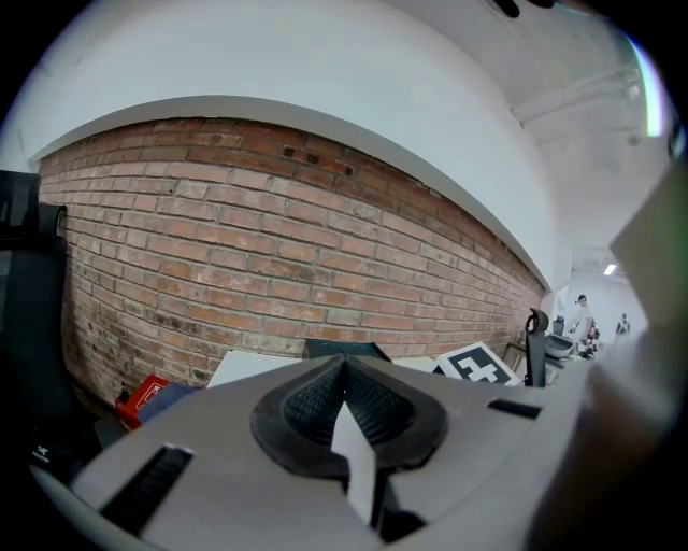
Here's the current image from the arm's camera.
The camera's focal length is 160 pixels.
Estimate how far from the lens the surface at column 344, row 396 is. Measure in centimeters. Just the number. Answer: 10.0
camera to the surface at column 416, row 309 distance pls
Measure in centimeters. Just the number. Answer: 61.5
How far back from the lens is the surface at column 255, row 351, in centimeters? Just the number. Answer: 45.1
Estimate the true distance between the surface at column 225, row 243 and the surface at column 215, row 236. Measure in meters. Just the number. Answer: 0.038
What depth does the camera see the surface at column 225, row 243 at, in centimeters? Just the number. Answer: 39.6
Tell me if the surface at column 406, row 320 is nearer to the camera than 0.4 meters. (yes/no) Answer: No
